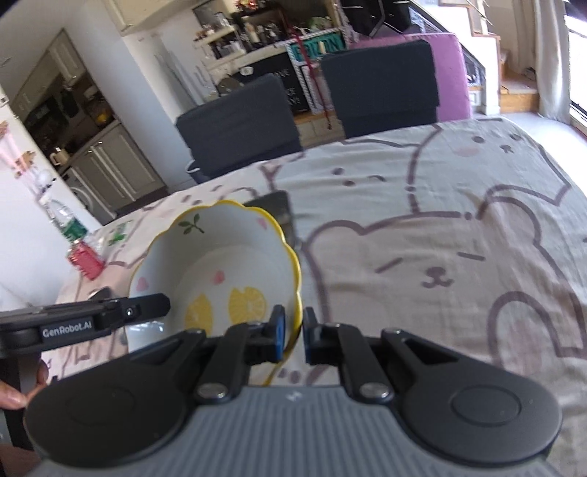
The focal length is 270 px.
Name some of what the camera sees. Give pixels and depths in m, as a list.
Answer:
- table (458, 228): 0.305 m

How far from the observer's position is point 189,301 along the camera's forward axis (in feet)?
0.65

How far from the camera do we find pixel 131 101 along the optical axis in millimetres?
1674

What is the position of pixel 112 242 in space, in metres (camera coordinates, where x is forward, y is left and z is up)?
(0.619, 0.483, 0.019)

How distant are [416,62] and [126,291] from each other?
1017mm

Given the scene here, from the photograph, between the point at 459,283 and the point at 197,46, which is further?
the point at 197,46

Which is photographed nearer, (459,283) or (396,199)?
(459,283)

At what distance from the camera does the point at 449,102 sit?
1.40 meters

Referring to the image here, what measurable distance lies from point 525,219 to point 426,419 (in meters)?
0.37

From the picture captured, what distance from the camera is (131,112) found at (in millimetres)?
1748

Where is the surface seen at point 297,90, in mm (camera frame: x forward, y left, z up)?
(1768, -33, 1165)

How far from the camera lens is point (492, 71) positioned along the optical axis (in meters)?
1.34

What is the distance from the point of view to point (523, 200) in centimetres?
28.5

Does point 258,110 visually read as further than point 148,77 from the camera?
No

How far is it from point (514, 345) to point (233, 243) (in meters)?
0.28

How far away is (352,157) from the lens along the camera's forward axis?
1.540ft

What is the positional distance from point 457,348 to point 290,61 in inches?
77.15

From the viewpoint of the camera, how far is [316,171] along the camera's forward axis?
18.82 inches
